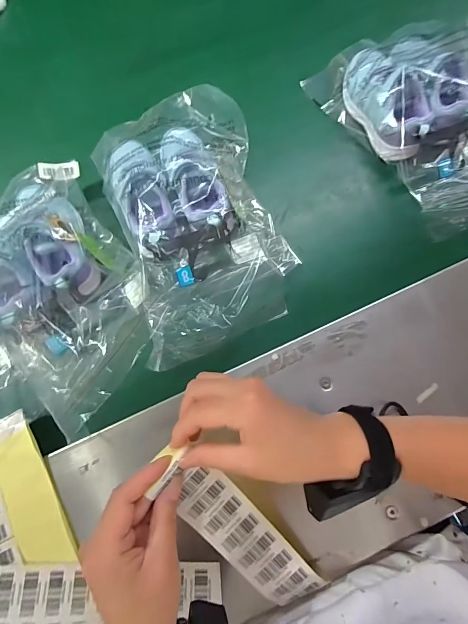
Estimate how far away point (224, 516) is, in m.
0.29
